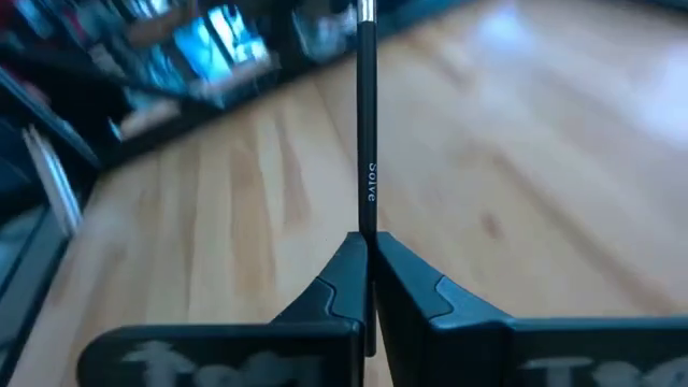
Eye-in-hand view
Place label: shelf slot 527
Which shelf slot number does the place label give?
The label gives shelf slot 527.

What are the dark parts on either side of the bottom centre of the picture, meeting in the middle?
Gripper fingers

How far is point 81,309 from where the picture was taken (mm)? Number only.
354

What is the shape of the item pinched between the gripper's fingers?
Long, thin and straight

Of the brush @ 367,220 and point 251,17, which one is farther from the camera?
point 251,17

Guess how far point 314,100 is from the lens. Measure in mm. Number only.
480

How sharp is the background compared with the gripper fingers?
The background is blurry, while the gripper fingers look much sharper.

